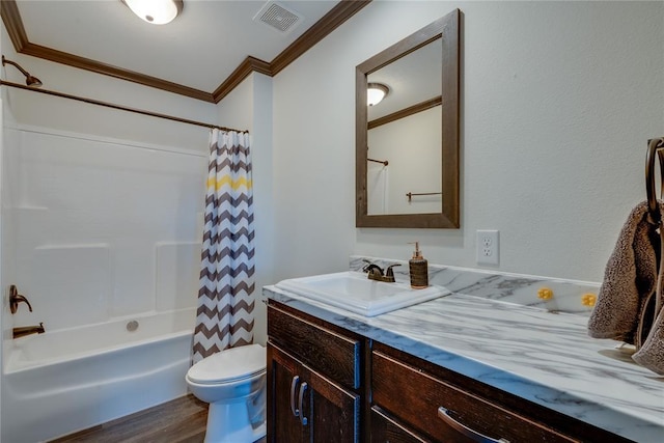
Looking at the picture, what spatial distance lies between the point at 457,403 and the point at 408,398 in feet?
0.44

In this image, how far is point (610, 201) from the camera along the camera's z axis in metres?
0.83

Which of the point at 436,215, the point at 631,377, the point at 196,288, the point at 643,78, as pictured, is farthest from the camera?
the point at 196,288

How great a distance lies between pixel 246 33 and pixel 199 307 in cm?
186

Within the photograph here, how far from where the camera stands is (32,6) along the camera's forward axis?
168cm

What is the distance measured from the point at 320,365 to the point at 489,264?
2.29 ft

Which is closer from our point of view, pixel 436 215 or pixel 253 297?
pixel 436 215

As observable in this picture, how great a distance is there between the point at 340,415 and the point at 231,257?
1.45 m

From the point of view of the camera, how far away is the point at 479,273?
1.09 meters

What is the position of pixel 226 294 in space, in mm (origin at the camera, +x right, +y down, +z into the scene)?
(-726, 501, 2041)

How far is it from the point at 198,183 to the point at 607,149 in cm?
283

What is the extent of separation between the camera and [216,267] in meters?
2.10

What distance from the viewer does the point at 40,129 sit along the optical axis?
6.89ft

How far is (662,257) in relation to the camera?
571 mm

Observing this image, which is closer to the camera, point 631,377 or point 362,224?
point 631,377

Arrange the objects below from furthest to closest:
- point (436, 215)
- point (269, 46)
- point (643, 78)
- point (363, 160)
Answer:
point (269, 46), point (363, 160), point (436, 215), point (643, 78)

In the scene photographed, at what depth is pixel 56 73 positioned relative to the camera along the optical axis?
216cm

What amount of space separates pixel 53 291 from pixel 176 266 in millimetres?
811

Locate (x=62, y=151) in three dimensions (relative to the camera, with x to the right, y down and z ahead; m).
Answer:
(-1.99, -0.51, 2.18)

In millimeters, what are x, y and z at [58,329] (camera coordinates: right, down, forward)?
(-1981, 782, 2145)

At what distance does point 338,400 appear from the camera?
2.97 ft

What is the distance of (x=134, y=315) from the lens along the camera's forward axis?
2432 millimetres
